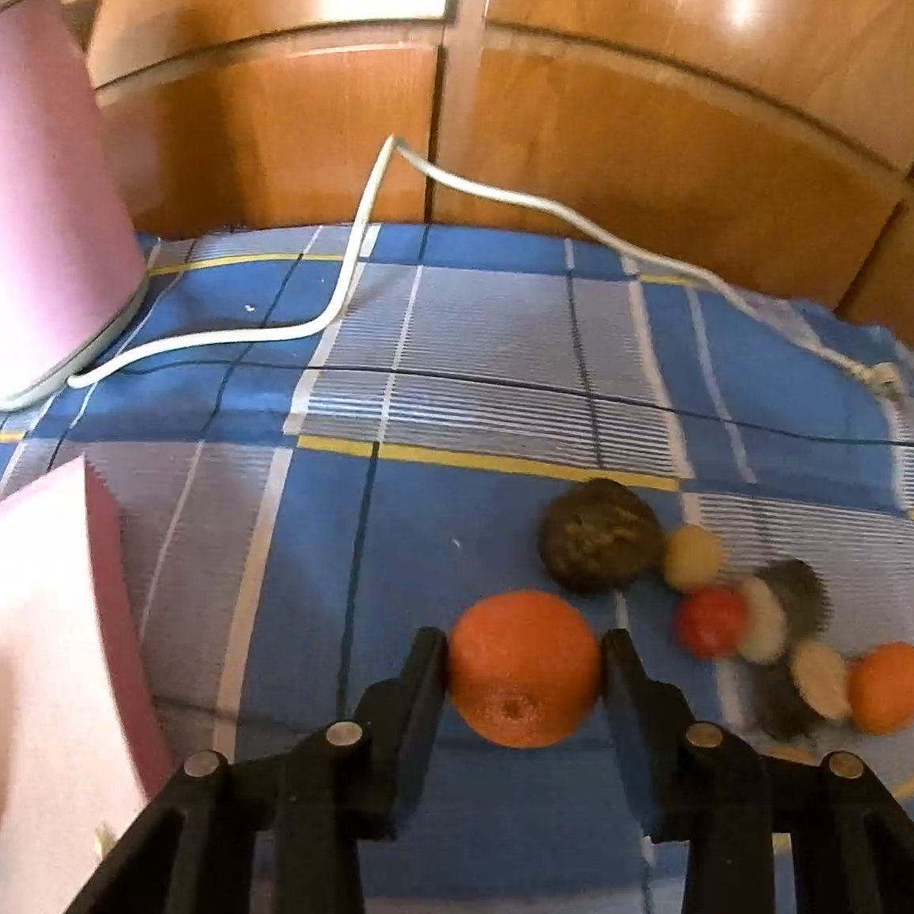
<question>Judging by the image, how wide do you think the dark round fruit at <602, 534> is (mm)? Format: JSON</question>
<answer>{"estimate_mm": 43}</answer>
<question>Is the orange at <523, 670> small enough across to fit a 60 millimeters opening? Format: JSON</question>
<answer>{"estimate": true}</answer>
<question>Hey, which is nearer the camera, the dark round fruit at <602, 534> or the orange at <523, 670>? Format: JSON</question>
<answer>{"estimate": "orange"}</answer>
